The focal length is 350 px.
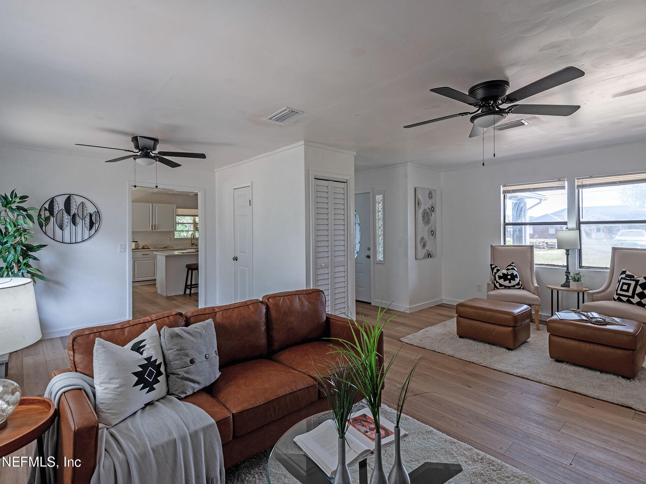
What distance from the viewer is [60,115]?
10.3ft

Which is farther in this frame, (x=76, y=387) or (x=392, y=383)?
(x=392, y=383)

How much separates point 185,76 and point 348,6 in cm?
128

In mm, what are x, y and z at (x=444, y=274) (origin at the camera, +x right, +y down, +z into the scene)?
(2174, 589, 6316)

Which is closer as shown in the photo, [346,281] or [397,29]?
[397,29]

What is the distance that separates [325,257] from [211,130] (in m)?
1.98

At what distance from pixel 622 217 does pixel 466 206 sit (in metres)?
2.03

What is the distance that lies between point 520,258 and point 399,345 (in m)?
2.40

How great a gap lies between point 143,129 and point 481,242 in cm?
512

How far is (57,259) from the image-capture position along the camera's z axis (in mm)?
4540

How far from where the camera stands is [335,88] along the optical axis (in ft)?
8.58

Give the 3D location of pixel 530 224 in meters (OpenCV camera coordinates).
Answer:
(3.15, -0.26, 5.35)

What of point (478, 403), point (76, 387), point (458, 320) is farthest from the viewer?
point (458, 320)

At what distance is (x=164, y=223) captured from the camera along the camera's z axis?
30.9 feet

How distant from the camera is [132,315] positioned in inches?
206

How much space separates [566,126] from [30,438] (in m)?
4.80

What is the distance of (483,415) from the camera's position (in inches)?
101

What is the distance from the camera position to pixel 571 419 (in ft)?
8.32

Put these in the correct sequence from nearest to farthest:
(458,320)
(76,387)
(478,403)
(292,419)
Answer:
(76,387)
(292,419)
(478,403)
(458,320)

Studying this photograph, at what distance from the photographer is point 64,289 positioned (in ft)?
15.0

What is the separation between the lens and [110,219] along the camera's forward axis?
4952 mm

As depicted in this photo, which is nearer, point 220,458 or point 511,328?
point 220,458

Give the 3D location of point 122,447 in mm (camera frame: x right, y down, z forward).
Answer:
(-864, 884, 1497)
